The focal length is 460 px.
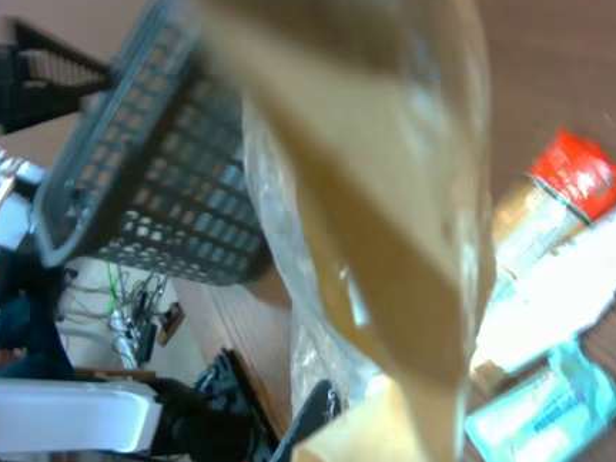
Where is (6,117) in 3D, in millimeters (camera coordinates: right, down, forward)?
(-219, -83, 354)

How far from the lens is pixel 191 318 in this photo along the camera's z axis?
83.3 cm

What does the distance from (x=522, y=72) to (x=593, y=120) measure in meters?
0.122

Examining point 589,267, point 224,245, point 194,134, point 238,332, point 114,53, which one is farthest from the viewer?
point 114,53

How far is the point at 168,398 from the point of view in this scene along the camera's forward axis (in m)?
0.517

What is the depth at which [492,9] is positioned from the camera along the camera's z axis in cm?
61.2

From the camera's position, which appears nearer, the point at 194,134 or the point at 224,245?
the point at 194,134

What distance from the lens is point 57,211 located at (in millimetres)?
727

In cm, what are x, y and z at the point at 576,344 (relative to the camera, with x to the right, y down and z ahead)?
(22.9, 9.6, 37.3)

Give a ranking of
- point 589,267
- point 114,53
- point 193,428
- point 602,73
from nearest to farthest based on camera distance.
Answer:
1. point 589,267
2. point 602,73
3. point 193,428
4. point 114,53

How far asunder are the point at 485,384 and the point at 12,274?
3.418 m

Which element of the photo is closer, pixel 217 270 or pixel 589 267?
pixel 589 267

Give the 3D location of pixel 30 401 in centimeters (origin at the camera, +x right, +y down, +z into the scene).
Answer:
(-24.9, 15.4, 43.3)

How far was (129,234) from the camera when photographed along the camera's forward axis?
572 mm

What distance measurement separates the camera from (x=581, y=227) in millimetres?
394

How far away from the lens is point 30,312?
6.862 ft

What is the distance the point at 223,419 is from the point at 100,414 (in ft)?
0.466

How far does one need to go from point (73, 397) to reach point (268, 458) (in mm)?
236

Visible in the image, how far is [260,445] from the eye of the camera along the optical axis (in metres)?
0.579

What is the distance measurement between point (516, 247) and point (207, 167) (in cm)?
38.4

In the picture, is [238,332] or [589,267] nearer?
[589,267]

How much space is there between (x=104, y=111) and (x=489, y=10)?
0.609 metres

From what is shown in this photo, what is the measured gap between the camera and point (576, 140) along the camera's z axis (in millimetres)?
428
